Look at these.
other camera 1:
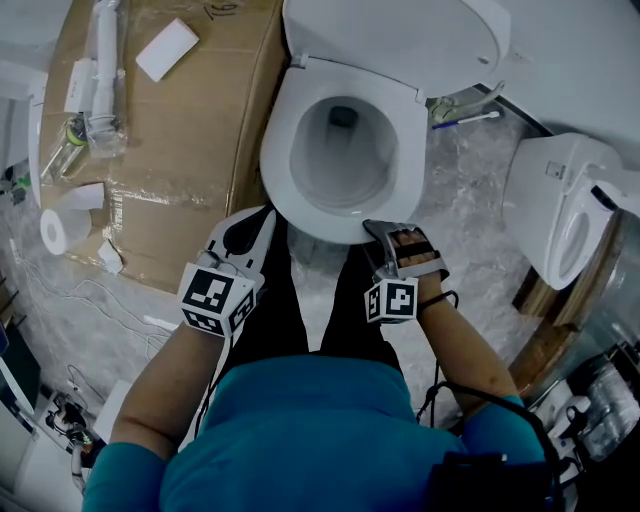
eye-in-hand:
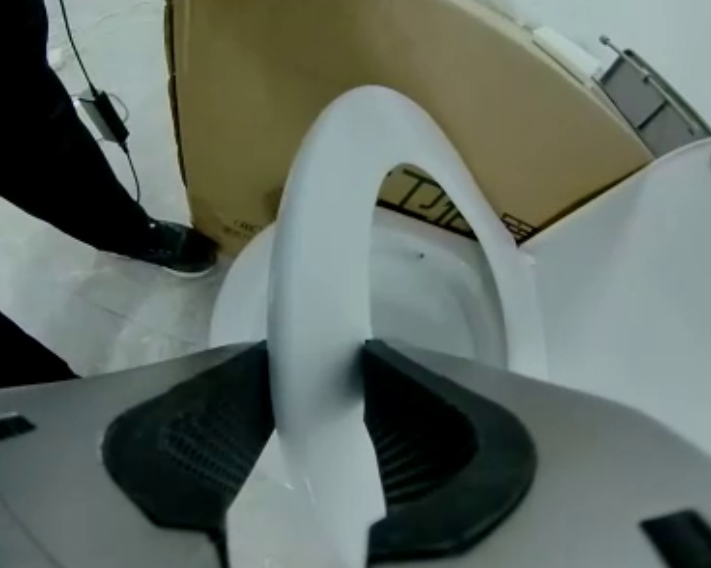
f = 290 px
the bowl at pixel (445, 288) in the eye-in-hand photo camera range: 18.4 inches
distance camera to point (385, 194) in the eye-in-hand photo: 15.8 inches
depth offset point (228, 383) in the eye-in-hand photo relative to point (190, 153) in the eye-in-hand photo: -11.3 inches
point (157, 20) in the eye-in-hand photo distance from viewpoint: 28.6 inches
